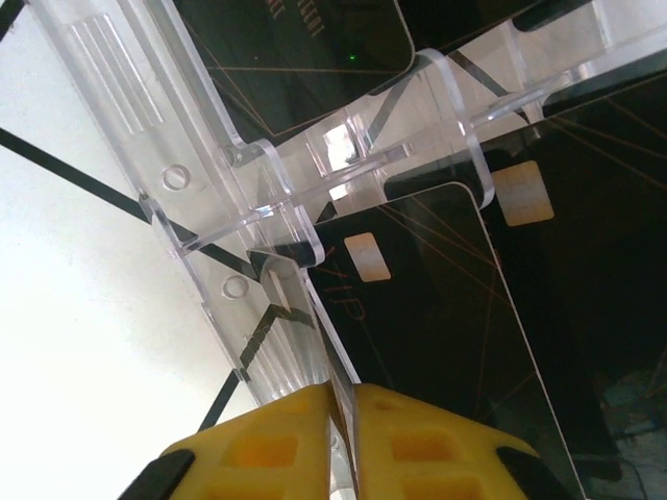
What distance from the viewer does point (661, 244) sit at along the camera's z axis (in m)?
0.063

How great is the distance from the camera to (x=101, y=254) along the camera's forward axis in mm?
116

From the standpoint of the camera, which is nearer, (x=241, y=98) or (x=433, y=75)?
(x=433, y=75)

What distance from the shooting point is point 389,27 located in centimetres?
6.2

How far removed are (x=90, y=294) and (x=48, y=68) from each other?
0.203 feet

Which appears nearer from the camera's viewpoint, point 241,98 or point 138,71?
point 241,98

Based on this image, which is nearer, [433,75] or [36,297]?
[433,75]

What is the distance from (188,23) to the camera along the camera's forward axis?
85mm

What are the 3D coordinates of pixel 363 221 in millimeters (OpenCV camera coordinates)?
(6, -7, 84)

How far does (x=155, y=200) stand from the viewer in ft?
0.391

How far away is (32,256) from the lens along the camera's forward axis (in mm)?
111

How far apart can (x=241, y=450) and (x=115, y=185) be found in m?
0.084

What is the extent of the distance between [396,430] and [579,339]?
0.131 feet

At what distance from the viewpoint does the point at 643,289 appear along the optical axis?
68 mm

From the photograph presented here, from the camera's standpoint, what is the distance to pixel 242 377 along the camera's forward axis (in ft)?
0.430

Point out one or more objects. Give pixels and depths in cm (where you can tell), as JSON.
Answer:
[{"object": "clear rack", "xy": [198, 197]}, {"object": "black credit card", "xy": [438, 343], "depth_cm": 8.5}]

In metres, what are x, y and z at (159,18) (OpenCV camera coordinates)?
(-0.049, -0.067, 0.116)

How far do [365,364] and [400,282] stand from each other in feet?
0.092
